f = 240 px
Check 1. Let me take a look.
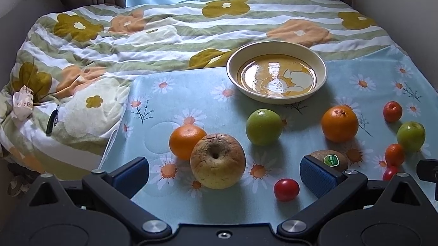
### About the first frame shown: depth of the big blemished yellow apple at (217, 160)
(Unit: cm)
27.9

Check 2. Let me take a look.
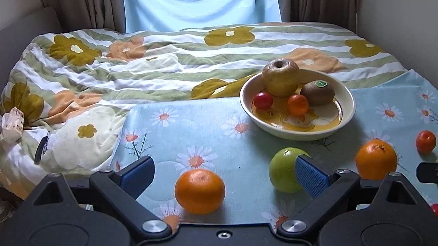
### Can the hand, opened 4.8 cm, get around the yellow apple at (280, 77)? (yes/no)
no

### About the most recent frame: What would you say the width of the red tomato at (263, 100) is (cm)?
3.5

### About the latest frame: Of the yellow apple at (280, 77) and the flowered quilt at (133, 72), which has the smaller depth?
yellow apple

